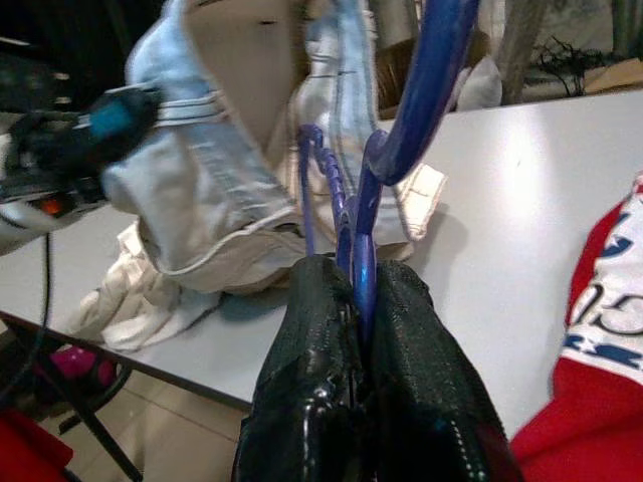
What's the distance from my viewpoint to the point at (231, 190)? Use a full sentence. The point at (231, 190) is at a depth of 25.7 centimetres.
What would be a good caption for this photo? A black gripper at work with a blue plastic piece among clothes on a white table.
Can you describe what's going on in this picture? A black gripper reaches over a white table, with a glossy blue plastic piece that looks like part of a hanger between its fingers. Light blue and pale fabric is bunched up behind it, and a red and white cloth with dark markings lies to the right. Another dark mechanical device is blurred at the left, and a tiled floor shows below the table.
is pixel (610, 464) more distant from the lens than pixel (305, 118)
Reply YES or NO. NO
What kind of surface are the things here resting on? They are on a smooth, shiny white tabletop.
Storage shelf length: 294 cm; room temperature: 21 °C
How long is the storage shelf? 294 cm
